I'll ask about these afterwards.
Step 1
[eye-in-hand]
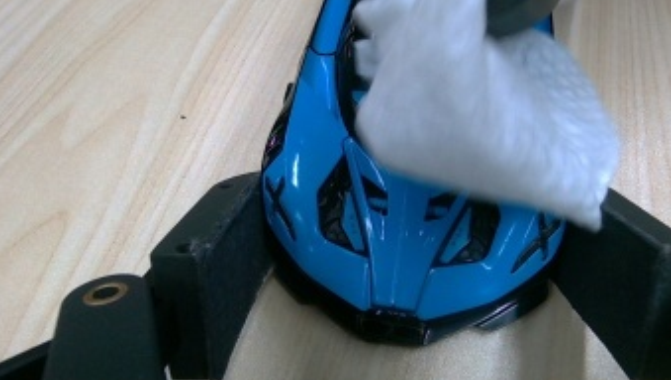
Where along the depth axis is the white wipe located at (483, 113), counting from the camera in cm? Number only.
5.6
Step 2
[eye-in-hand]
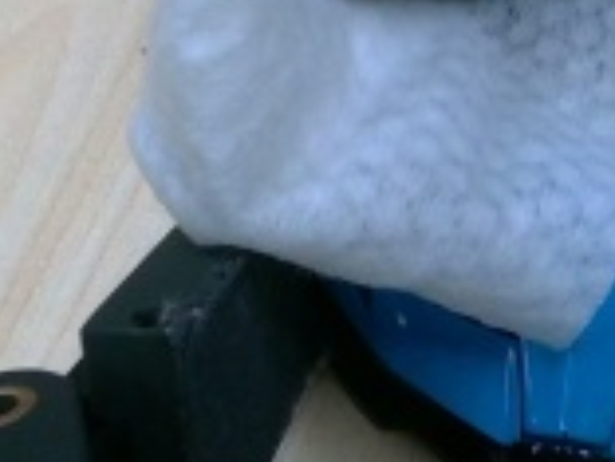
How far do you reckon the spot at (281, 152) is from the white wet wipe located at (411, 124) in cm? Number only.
1.1
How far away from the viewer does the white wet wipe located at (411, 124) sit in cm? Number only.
6.9
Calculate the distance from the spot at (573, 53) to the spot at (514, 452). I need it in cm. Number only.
3.7
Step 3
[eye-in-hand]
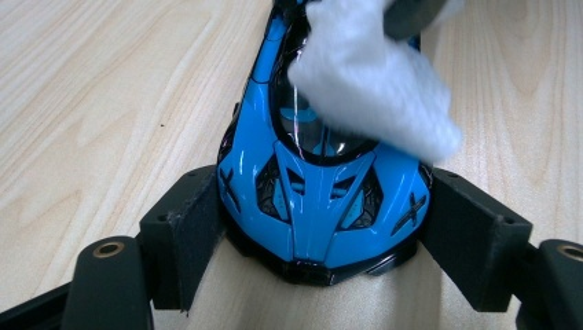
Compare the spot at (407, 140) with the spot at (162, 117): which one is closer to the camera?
spot at (407, 140)
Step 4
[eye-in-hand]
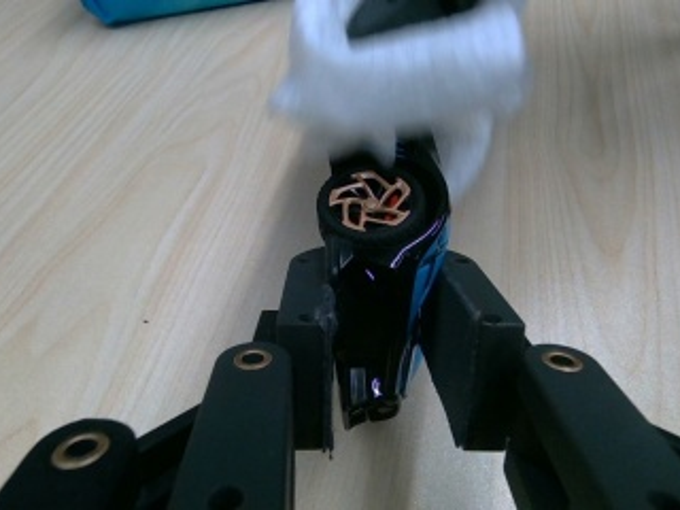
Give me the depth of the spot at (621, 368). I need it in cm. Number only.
13.5
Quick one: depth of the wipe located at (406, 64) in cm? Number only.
7.7
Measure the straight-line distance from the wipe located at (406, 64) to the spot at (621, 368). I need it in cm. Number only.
11.3
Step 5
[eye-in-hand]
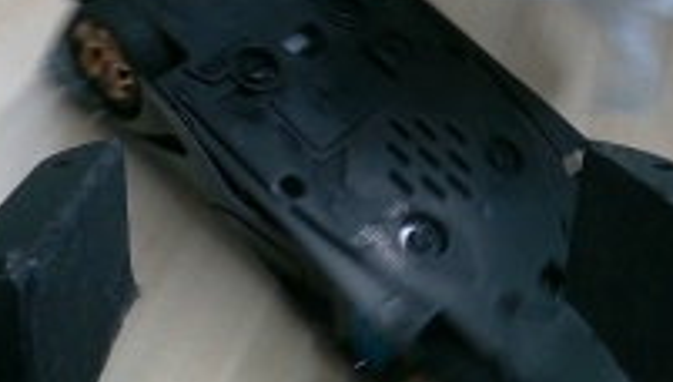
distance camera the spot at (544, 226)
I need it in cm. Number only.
12.9
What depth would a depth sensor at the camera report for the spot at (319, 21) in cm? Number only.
13.5
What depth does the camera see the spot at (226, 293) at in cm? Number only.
15.1
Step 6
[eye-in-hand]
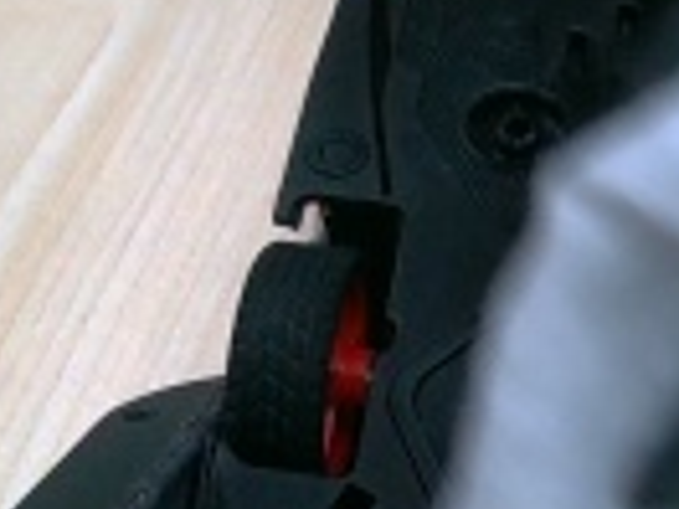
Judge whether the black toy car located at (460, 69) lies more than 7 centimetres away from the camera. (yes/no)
yes
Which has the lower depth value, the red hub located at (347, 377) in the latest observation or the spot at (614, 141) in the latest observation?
spot at (614, 141) in the latest observation
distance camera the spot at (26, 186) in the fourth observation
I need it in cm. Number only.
19.8
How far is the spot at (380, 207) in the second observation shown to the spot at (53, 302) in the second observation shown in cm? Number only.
7.1
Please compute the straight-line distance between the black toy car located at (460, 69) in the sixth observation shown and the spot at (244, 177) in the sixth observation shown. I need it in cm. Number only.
6.2
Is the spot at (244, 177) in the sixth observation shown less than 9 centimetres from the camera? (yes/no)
no
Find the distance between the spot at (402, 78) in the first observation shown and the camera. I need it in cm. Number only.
6.2
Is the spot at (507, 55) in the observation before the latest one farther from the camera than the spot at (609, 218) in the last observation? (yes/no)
yes
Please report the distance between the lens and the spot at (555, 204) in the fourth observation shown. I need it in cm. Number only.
17.5
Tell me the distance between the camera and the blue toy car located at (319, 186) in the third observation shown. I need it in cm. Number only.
8.2
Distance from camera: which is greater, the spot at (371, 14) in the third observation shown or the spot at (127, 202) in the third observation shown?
spot at (127, 202) in the third observation shown
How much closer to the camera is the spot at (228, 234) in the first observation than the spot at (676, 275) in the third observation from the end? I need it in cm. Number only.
8.0
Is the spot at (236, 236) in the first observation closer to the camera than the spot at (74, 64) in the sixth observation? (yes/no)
yes
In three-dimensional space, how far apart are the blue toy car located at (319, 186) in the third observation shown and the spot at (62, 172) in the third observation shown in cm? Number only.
11.1
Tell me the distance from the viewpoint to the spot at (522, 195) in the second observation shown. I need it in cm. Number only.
6.8
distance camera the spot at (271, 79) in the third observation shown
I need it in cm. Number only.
9.6
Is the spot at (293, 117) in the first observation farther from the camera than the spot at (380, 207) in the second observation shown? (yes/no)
yes
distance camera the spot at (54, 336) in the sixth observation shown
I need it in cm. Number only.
14.4
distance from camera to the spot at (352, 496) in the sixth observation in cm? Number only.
7.9
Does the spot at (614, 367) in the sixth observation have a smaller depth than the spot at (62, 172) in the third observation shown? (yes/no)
yes
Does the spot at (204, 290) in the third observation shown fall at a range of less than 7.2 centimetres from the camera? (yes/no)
no
